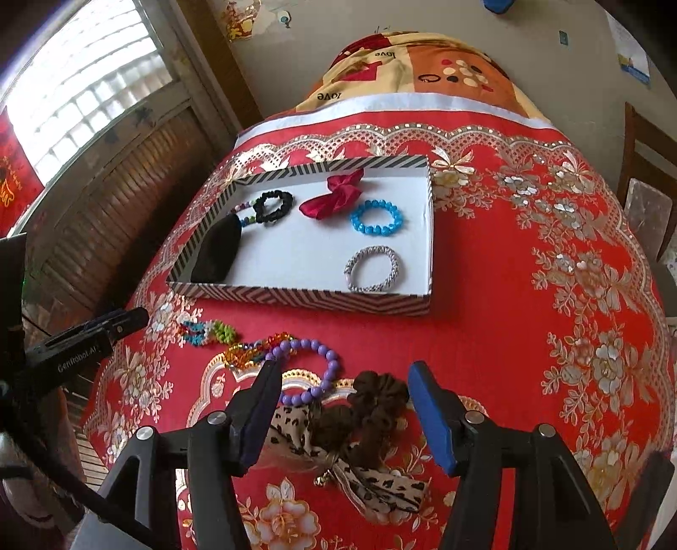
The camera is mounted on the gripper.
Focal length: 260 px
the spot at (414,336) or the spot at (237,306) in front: the spot at (414,336)
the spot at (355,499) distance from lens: 6 inches
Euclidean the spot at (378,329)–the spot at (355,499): 6 inches
